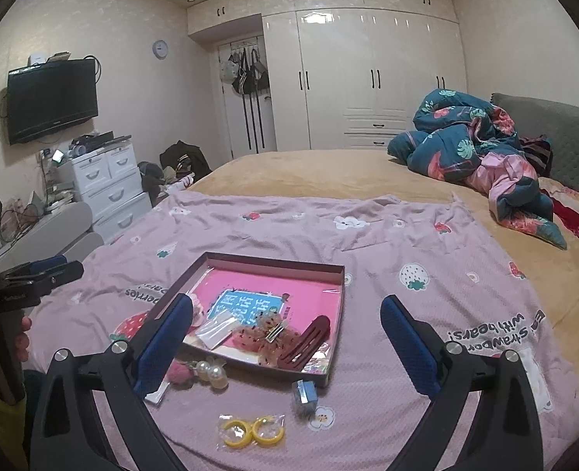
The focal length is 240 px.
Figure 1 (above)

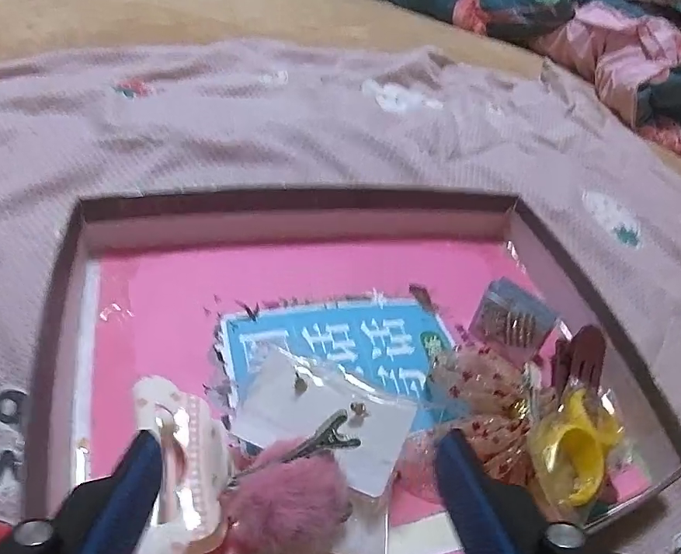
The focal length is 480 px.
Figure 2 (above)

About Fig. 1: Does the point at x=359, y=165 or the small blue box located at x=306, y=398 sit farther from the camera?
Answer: point at x=359, y=165
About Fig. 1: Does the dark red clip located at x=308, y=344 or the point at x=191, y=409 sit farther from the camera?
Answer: dark red clip located at x=308, y=344
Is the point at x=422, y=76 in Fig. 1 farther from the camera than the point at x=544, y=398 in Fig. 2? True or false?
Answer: true
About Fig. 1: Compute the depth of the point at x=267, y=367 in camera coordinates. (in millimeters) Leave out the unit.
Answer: 261
